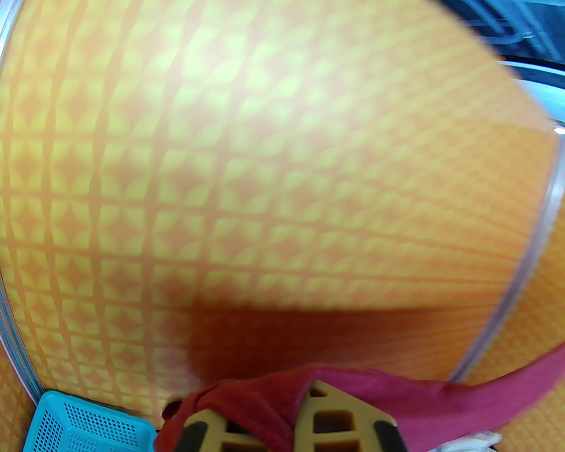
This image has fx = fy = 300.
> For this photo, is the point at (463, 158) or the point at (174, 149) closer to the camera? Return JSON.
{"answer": "point at (174, 149)"}
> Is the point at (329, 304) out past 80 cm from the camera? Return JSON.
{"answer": false}
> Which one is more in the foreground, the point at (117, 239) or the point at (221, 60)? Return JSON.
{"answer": "point at (221, 60)"}
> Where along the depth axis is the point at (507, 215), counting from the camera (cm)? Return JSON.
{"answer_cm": 53.8}
